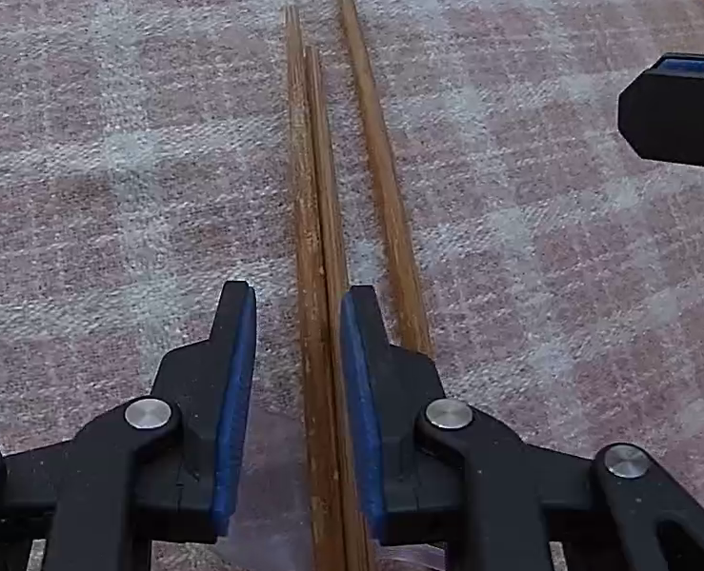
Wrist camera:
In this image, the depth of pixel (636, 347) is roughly 168 millimeters.
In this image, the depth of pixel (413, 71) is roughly 168 millimeters.
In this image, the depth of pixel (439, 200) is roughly 160 millimeters.
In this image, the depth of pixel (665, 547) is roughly 65 millimeters.
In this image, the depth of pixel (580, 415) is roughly 158 millimeters.
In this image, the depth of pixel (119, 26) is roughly 145 millimeters.
